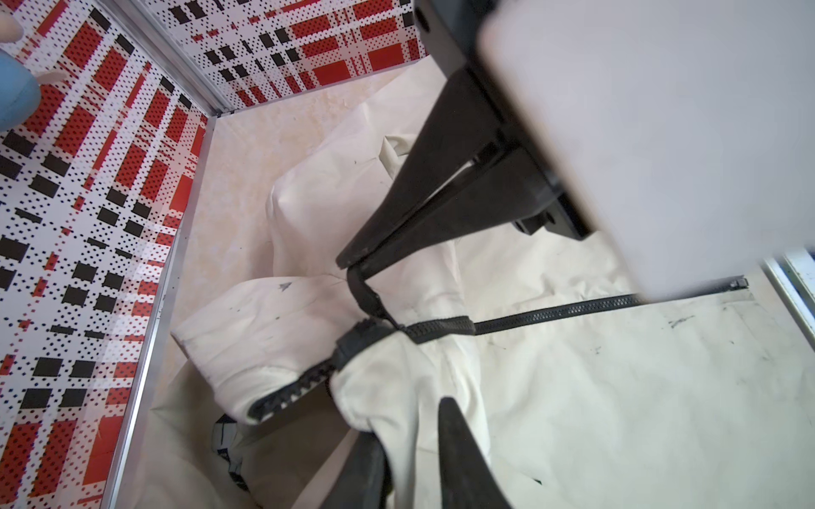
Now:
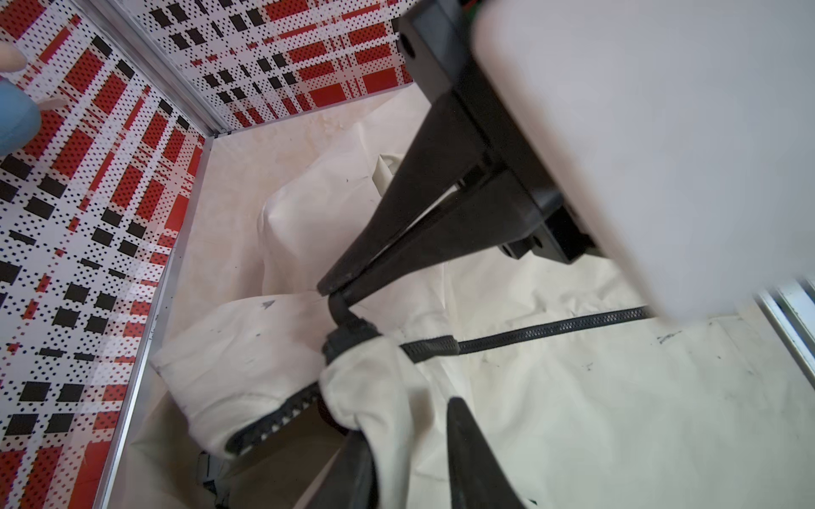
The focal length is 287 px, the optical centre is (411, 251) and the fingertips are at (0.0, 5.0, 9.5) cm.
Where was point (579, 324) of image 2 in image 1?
[588, 308]
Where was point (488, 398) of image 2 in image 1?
[495, 380]
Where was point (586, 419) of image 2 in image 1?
[593, 402]
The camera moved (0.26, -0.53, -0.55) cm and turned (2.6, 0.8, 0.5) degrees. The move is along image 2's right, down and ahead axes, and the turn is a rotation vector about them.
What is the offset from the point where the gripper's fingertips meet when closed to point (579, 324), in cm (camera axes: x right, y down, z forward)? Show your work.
Same point in image 1: (588, 308)
Lens distortion: small
Corrected for the turn = (588, 308) rotated by (-2.6, -0.8, -0.5) degrees = (585, 320)
Disparity in x = 585 - 579 = 6 px, too small to triangulate
Depth ≈ 29.4 cm
Right of the camera ≈ 17.2 cm
Down from the camera ≈ 7.0 cm
From the fingertips = (right, down, depth) - fingertips = (17.2, 7.0, 29.4) - (0.0, 5.0, 9.5) = (17.2, 2.0, 19.9) cm
Between the fingers? no
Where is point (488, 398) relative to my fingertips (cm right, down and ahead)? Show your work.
Same point in image 1: (495, 380)
Lens distortion: small
Corrected for the turn = (495, 380) rotated by (-2.6, -0.8, -0.5) degrees = (494, 395)
Disparity in x = 494 - 488 = 6 px, too small to triangulate
Depth ≈ 28.2 cm
Right of the camera ≈ 7.6 cm
Down from the camera ≈ 13.6 cm
From the fingertips = (right, down, depth) - fingertips = (7.6, 13.6, 28.2) - (0.0, 5.0, 9.5) = (7.6, 8.6, 18.7) cm
Between the fingers? no
